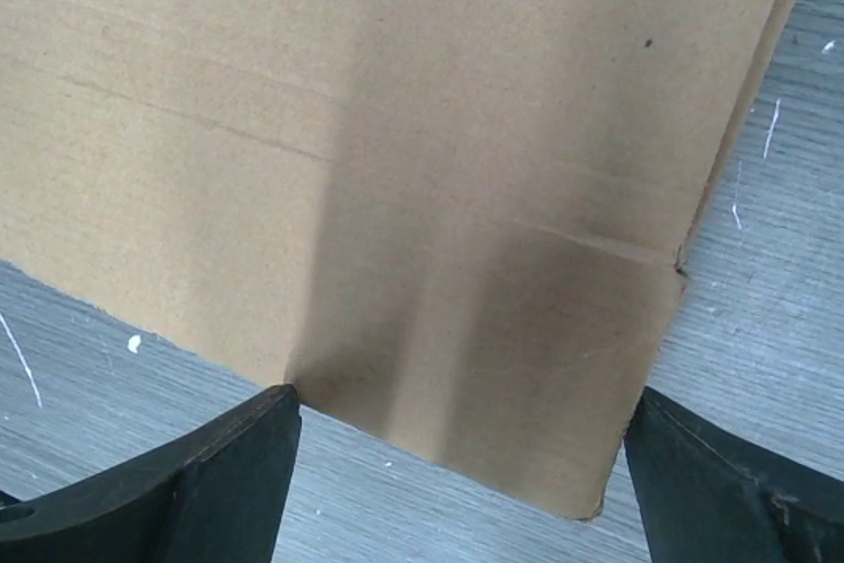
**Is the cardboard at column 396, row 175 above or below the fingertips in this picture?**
above

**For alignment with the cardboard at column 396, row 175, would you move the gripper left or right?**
left

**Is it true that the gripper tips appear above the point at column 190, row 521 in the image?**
yes

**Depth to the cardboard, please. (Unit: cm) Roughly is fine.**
13

